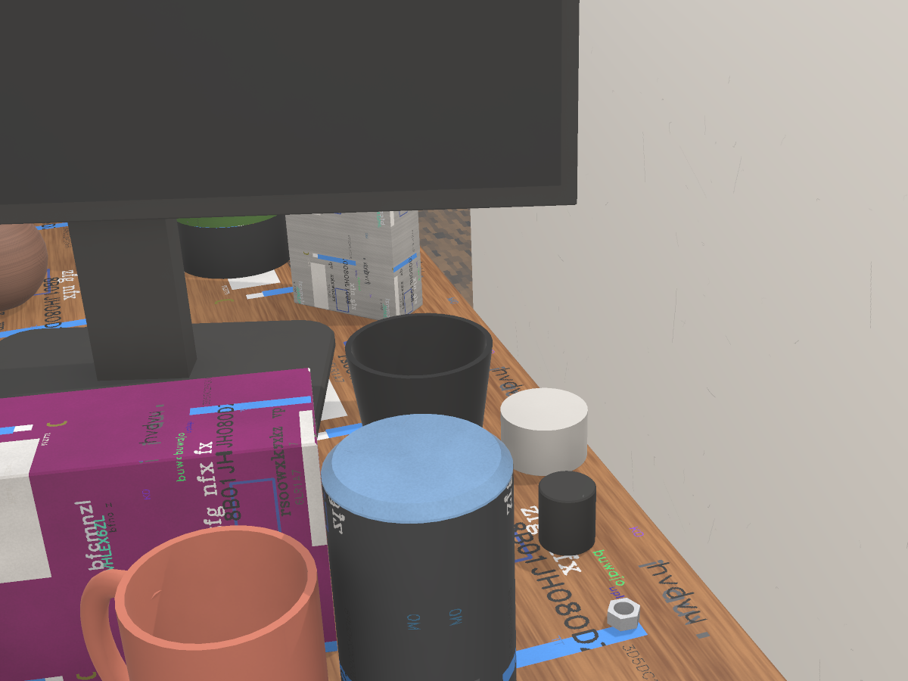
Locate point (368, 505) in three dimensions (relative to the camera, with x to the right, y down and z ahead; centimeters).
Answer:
(-2.8, 5.3, 38.0)

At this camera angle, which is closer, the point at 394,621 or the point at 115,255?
the point at 394,621

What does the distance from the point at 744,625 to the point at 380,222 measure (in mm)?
434

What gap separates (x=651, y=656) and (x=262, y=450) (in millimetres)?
182

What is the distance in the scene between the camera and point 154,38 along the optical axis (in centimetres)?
60.8

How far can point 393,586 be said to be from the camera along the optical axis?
388mm

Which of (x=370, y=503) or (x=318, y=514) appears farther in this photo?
(x=318, y=514)

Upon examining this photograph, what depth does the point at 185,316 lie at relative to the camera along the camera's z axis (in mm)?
702

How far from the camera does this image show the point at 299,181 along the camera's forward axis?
25.26 inches

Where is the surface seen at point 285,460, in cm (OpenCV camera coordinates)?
(-6.5, 4.6, 45.3)

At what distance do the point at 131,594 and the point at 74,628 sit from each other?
0.098 m

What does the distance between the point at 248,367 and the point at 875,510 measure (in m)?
0.394

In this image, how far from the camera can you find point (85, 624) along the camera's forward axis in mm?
427

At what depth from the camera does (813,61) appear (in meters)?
0.709

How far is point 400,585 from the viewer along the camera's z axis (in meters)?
0.387

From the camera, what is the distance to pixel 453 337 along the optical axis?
60.0cm

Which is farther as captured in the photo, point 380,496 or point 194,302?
point 194,302
